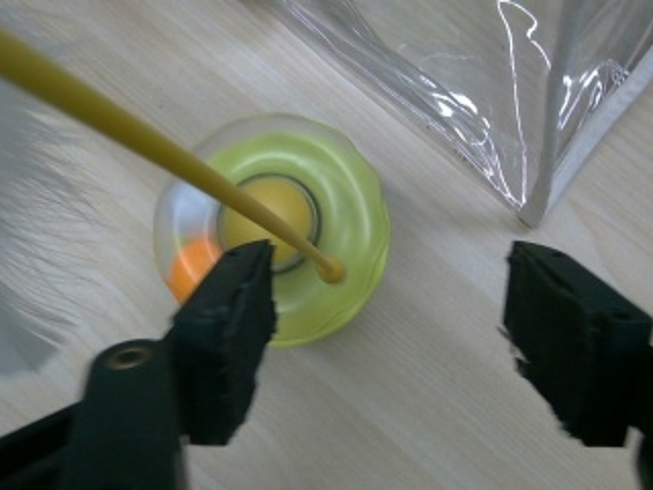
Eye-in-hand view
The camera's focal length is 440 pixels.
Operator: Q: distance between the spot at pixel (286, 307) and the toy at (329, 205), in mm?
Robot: 40 mm
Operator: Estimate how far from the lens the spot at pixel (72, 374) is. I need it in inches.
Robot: 7.8 in
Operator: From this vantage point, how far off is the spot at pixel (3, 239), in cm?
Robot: 21.1 cm
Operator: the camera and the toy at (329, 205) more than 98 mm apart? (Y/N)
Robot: Y
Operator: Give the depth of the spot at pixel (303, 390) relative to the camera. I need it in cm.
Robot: 19.9 cm
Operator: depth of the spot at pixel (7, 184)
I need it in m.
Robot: 0.216 m
